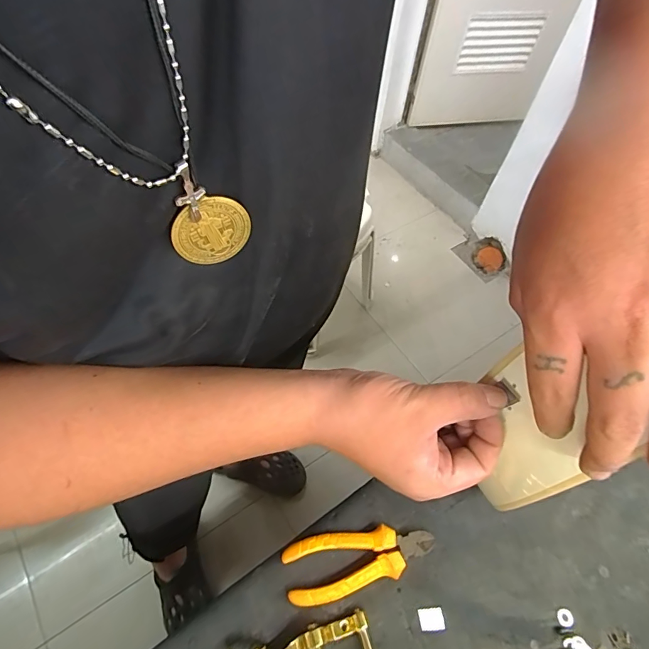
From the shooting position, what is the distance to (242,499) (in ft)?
3.816

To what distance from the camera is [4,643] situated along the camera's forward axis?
3.214 ft

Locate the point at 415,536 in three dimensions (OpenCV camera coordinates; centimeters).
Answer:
(9.6, 22.3, 44.1)

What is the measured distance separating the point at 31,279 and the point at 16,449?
0.424 feet

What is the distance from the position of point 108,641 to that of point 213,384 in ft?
3.600

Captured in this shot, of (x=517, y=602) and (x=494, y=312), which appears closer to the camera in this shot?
(x=517, y=602)

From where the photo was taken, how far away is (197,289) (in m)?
0.259

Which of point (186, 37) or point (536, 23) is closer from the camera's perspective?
point (186, 37)

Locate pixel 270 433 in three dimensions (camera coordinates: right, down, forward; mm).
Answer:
(-36, 72, 279)

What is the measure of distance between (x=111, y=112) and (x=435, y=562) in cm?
48.6

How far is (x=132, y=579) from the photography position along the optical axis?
3.529ft

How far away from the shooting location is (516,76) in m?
1.760

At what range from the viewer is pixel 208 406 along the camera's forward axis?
0.902 feet

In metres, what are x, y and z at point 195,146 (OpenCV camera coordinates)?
(-0.060, -0.083, 0.195)

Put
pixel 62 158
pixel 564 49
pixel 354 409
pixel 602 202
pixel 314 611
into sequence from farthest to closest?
pixel 564 49
pixel 314 611
pixel 354 409
pixel 602 202
pixel 62 158

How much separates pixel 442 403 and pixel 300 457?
3.371 ft

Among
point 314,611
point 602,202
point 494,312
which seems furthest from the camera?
point 494,312

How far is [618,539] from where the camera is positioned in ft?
1.533

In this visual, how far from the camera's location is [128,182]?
17.8 centimetres

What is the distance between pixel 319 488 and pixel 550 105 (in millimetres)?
1282

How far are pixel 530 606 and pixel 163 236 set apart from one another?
493 millimetres

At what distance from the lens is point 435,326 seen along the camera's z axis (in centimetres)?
152.5

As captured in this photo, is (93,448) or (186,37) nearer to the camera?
(186,37)
